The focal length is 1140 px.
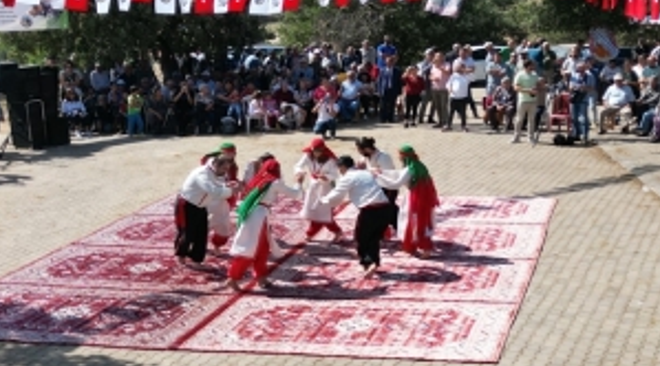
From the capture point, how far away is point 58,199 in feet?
59.1

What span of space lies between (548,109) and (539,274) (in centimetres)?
1090

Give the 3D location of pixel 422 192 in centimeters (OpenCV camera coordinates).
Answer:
(109, 12, 1339)

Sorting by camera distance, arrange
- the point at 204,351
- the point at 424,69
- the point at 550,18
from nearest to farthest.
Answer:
the point at 204,351 → the point at 424,69 → the point at 550,18

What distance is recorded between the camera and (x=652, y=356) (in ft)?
32.0

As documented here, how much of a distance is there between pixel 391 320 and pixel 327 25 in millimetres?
29578

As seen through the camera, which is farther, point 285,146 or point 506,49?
point 506,49

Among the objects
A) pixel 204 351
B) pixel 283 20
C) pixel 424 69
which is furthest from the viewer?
pixel 283 20

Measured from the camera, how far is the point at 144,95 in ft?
83.1

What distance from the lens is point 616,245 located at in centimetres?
1386

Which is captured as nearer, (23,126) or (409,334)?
(409,334)

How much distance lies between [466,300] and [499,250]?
2.20 metres

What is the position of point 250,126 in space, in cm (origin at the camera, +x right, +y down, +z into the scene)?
(-169, -121, 2498)

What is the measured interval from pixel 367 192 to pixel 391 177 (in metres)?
0.91

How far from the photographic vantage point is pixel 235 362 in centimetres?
1013

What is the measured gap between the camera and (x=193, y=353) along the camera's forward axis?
10410mm

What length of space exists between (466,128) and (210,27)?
981 cm

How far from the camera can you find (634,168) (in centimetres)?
1916

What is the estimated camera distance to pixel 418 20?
40730 millimetres

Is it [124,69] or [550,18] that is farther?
[550,18]

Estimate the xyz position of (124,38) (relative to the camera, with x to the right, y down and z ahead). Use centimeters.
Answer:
(-497, -352, 2872)

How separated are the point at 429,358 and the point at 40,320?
4.01 m

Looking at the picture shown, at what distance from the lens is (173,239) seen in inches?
590
